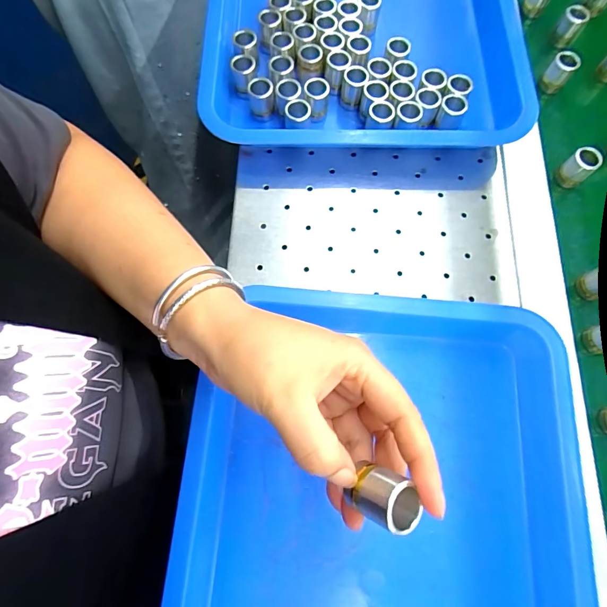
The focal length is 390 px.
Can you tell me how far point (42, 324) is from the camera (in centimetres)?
19.5

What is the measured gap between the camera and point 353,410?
0.708 feet

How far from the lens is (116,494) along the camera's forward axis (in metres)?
0.229

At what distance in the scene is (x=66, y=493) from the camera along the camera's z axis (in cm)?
20.0

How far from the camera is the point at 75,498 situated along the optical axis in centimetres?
20.5

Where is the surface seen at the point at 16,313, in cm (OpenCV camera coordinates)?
(-13.5, 0.5, 18.4)

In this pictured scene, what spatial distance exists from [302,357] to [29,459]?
0.440 ft

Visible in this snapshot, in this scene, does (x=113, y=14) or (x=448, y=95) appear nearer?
(x=448, y=95)

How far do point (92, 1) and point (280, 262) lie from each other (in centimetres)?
35.6

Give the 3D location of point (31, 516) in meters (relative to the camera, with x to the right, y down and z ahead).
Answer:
(-0.127, 0.100, 0.182)

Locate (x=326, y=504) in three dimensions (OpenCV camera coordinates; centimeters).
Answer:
(1.5, 13.8, 26.8)

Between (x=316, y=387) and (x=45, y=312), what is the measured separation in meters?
0.142

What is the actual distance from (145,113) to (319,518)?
531mm

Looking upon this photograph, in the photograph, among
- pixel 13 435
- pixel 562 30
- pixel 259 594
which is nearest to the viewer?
pixel 13 435

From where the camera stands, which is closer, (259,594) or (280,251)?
(259,594)

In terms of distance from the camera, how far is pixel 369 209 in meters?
0.348

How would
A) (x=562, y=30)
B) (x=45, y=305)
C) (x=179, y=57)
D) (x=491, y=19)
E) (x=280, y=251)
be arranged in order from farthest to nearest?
(x=491, y=19), (x=179, y=57), (x=562, y=30), (x=280, y=251), (x=45, y=305)

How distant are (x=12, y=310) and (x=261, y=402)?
0.406 ft

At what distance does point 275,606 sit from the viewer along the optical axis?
0.235m

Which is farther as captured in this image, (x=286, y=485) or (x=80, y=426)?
(x=286, y=485)

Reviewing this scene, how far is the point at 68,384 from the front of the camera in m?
0.202

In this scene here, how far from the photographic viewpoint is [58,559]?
193 mm

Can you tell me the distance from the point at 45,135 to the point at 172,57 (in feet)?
0.999
